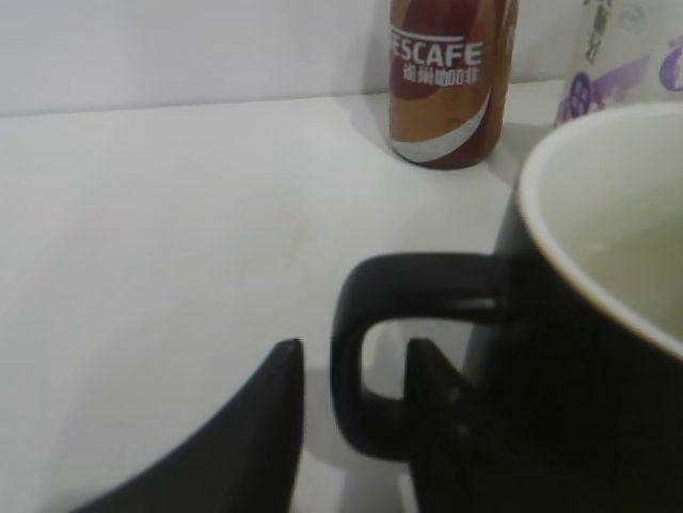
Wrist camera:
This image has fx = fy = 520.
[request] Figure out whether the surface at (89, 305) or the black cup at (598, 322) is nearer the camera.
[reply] black cup at (598, 322)
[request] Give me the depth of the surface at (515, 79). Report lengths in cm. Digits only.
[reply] 34.5
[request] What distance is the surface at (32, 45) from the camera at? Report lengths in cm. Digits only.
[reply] 31.0
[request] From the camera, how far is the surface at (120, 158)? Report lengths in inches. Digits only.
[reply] 11.0
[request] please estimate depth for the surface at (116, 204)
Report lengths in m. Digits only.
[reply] 0.246
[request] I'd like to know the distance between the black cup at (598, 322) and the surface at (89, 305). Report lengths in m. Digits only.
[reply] 0.176
